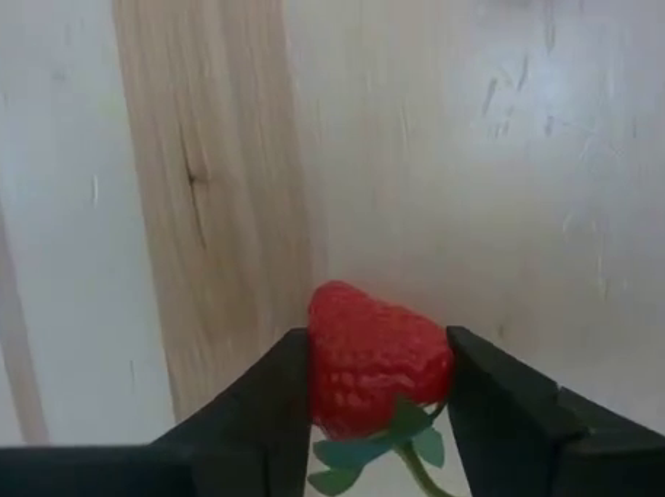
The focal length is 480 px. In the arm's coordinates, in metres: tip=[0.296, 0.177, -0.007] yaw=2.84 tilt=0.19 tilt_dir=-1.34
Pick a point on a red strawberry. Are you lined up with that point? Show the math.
Red strawberry: at (374, 365)
Where the gripper would land: (378, 344)
Gap right in the image ≈ -0.001 m
Gap up in the image ≈ 0.004 m
Image right, in the arm's axes = (cos(yaw), sin(yaw)) = (cos(2.84), sin(2.84)) = (-0.955, 0.297)
Image up, in the arm's axes = (-sin(yaw), cos(yaw)) = (-0.297, -0.955)
Move = gap right · image right + gap up · image up = -0.001 · (-0.955, 0.297) + 0.004 · (-0.297, -0.955) = (0.000, -0.004) m
Goal = tip + move = (0.296, 0.177) + (0.000, -0.004) = (0.296, 0.173) m
Length of the move = √(0.000² + (-0.004)²) = 0.004 m
Lined up (within 0.02 m)? 0.004 < 0.02, so yes
